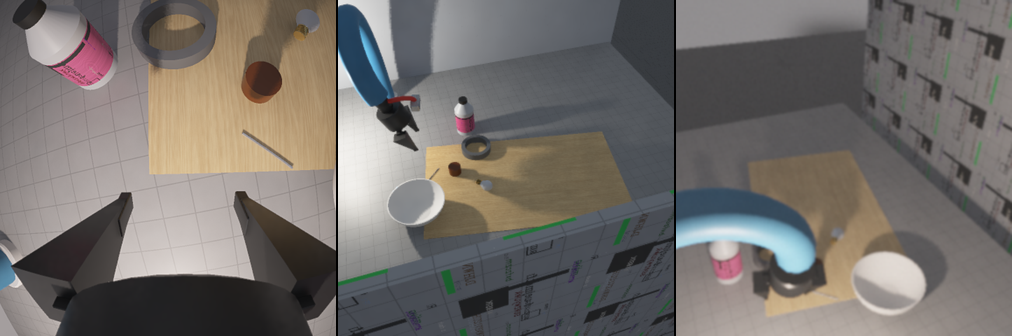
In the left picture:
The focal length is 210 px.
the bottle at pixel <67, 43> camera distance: 14.9 cm
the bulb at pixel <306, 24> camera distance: 17.5 cm
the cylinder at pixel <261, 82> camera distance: 18.7 cm
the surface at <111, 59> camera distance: 22.4 cm
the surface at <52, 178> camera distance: 26.4 cm
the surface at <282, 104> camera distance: 21.0 cm
